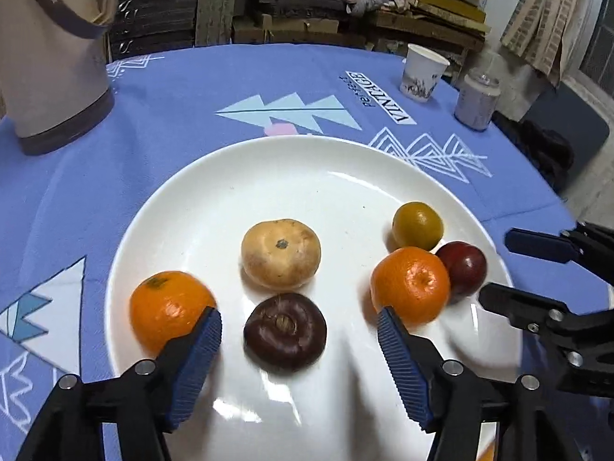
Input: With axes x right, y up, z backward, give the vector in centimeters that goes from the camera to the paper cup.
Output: (19.0, 26.2, -35.0)
